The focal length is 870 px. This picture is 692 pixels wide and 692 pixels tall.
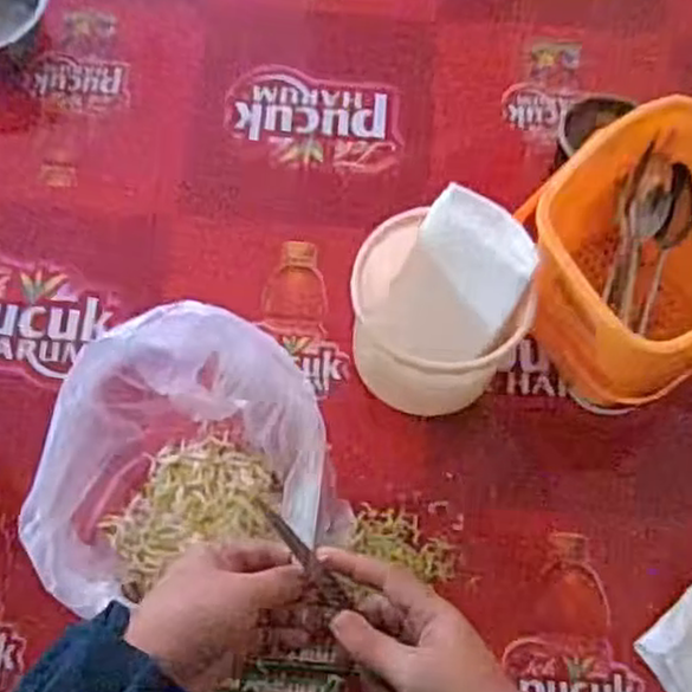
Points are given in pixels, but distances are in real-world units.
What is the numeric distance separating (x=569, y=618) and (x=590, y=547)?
59 millimetres

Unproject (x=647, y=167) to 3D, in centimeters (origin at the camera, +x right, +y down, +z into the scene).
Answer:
(21.6, -12.6, 64.5)

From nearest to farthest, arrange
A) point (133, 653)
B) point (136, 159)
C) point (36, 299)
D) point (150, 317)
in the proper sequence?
point (133, 653)
point (150, 317)
point (36, 299)
point (136, 159)

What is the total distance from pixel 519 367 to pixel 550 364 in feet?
0.078

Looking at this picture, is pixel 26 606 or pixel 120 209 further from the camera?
pixel 120 209

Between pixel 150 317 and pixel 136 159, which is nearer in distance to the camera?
pixel 150 317

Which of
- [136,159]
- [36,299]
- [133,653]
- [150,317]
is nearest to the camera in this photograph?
[133,653]

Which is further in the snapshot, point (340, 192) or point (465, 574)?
point (340, 192)

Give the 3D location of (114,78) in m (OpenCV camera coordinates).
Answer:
(-0.212, -0.242, 0.805)

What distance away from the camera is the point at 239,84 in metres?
0.807

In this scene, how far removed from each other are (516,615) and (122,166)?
503 mm

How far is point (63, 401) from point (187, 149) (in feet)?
0.972

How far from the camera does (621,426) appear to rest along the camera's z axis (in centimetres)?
69.3

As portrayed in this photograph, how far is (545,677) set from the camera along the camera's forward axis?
1.948ft

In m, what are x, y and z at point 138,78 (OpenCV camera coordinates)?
(-0.189, -0.242, 0.806)

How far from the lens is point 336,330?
70.6 centimetres

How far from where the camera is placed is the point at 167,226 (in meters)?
0.748

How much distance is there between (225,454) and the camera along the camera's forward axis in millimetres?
653

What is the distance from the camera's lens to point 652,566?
63.6 centimetres

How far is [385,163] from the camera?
2.543 feet

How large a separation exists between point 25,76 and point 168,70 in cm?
13.1

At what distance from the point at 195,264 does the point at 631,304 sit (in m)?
0.350

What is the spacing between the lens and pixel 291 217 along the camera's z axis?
754mm
